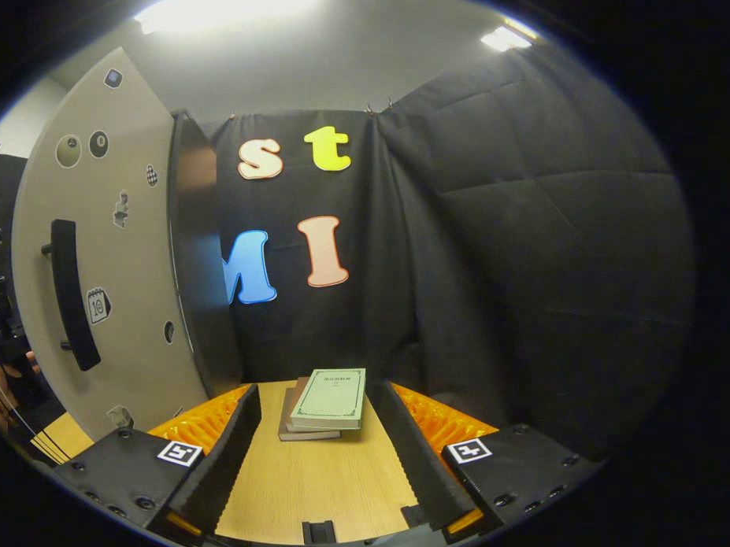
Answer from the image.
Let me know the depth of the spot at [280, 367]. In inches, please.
34.1 inches.
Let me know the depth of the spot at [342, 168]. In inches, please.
37.3 inches.
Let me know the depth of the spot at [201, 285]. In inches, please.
18.1 inches.
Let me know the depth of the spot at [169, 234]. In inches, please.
13.6 inches.
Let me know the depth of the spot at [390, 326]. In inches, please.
35.3 inches.
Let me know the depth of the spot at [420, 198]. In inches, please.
32.2 inches.
